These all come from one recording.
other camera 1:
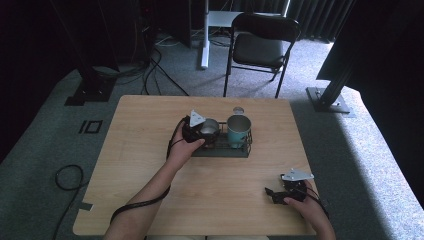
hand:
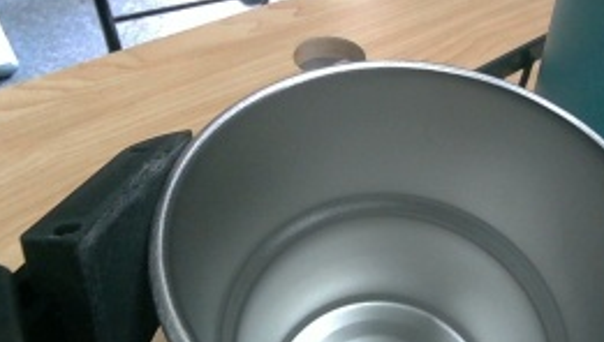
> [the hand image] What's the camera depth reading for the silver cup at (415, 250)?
I'd say 10.5 centimetres.
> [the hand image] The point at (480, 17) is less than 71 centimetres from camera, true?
yes
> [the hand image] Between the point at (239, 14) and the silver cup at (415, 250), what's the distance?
Estimated: 31.6 centimetres.
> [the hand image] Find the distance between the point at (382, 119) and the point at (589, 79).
Just about 6.0 centimetres.
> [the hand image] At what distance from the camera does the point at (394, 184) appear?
Close to 10.1 centimetres.
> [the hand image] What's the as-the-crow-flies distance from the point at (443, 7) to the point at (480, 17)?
Close to 3.1 centimetres.
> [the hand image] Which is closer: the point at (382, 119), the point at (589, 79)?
The point at (382, 119) sits closer.
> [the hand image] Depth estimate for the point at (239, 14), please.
Estimated at 38.1 centimetres.
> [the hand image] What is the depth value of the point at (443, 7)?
Somewhere near 39.1 centimetres.
